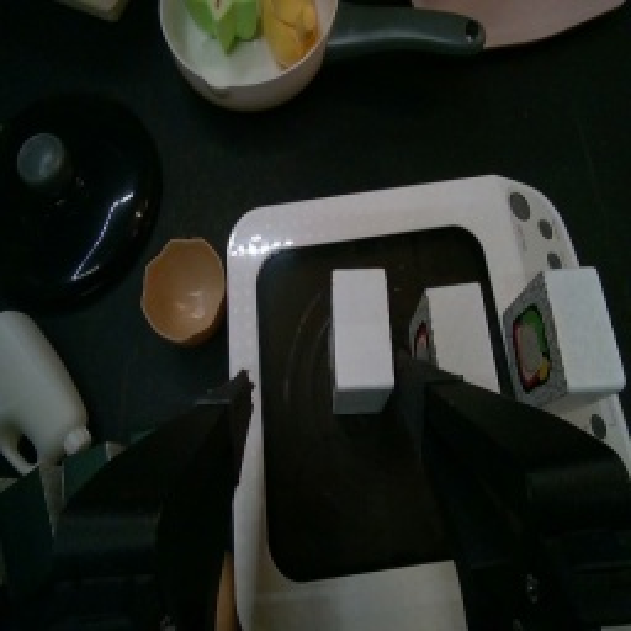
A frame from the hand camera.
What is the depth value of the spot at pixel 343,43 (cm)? 24.9cm, roughly.
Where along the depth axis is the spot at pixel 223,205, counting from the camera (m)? About 0.246m from the camera.
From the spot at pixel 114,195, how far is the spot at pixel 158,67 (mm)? That's roughly 92mm.
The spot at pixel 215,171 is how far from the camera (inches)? Maybe 9.9in.
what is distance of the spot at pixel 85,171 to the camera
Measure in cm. 23.6cm from the camera.
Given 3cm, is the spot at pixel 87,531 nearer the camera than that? no
